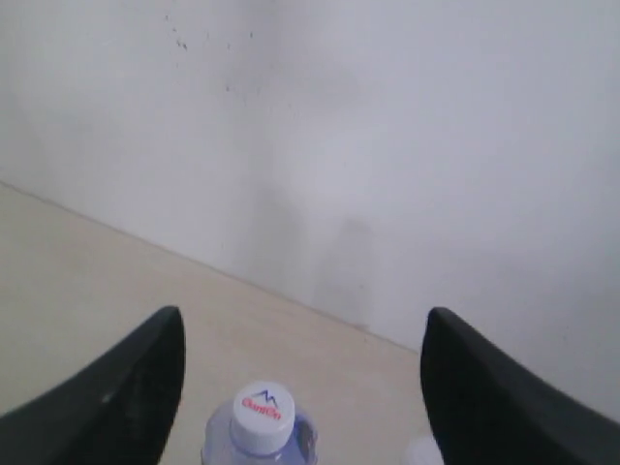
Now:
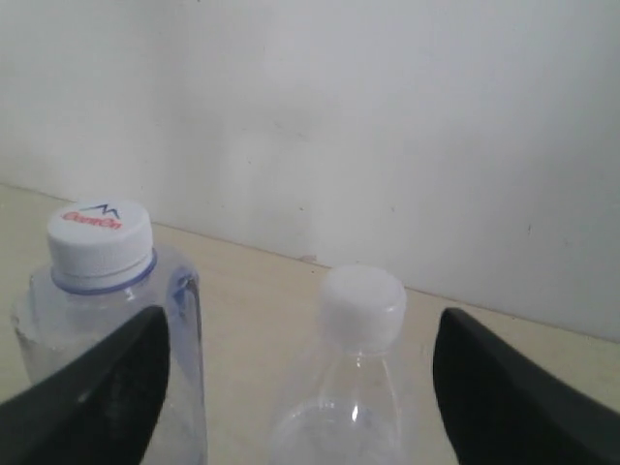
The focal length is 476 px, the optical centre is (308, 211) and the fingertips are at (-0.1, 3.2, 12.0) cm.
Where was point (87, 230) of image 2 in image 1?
[260, 418]
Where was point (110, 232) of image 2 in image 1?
[274, 421]
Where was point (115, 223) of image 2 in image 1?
[276, 413]
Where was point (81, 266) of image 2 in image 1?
[255, 442]
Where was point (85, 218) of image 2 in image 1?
[257, 406]
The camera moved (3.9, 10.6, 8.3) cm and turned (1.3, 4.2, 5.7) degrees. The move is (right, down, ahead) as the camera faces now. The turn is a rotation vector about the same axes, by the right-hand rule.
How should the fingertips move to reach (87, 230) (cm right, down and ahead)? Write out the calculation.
Match in image 1: (260, 418)
Lens distortion: small
Corrected for the turn = (260, 418) rotated by (-1.3, -4.2, -5.7) degrees = (246, 438)
Disparity in y = 438 - 230 = 208 px
Pixels from centre = 438 - 211 = 227 px
Depth = (focal length · move down - pixels from centre · move ahead) / disparity = (476 · 10.6 - 227 · 8.3) / 208 = (5045.6 - 1884.1) / 208 = 3161.5 / 208 = 15.2 cm
Right of the camera = (x - centre x) · depth / focal length = (87 - 308) · 15.2 / 476 = -7.1 cm
Down from the camera = (y - centre y) · depth / focal length = (230 - 211) · 15.2 / 476 = 0.6 cm
Offset = (right, down, depth) - fingertips = (-7.1, 0.6, 15.2) - (-0.1, 3.2, 12.0) = (-7.0, -2.6, 3.2) cm
Would closing now pinch that exact spot? no
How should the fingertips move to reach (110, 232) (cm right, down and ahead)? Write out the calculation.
Match in image 1: (274, 421)
Lens distortion: small
Corrected for the turn = (274, 421) rotated by (-1.3, -4.2, -5.7) degrees = (260, 440)
Disparity in y = 440 - 232 = 208 px
Pixels from centre = 440 - 211 = 229 px
Depth = (focal length · move down - pixels from centre · move ahead) / disparity = (476 · 10.6 - 229 · 8.3) / 208 = (5045.6 - 1900.7) / 208 = 3144.9 / 208 = 15.1 cm
Right of the camera = (x - centre x) · depth / focal length = (110 - 308) · 15.1 / 476 = -6.3 cm
Down from the camera = (y - centre y) · depth / focal length = (232 - 211) · 15.1 / 476 = 0.7 cm
Offset = (right, down, depth) - fingertips = (-6.3, 0.7, 15.1) - (-0.1, 3.2, 12.0) = (-6.2, -2.5, 3.1) cm
Would closing now pinch that exact spot? no
